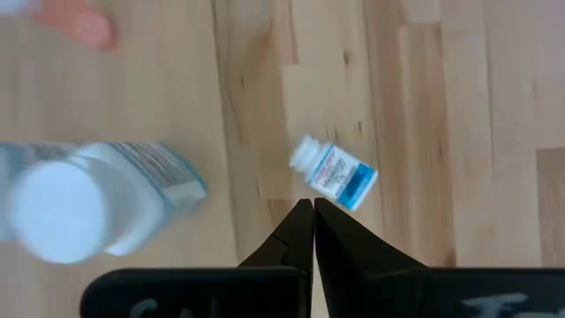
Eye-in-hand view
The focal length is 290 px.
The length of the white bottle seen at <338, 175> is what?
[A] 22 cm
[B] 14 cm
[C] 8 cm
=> [C] 8 cm
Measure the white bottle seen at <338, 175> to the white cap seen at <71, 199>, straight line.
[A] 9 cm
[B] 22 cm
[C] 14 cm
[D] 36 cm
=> [B] 22 cm
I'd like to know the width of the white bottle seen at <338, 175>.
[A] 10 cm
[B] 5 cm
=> [B] 5 cm
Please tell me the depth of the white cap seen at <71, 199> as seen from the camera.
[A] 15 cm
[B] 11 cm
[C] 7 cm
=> [B] 11 cm
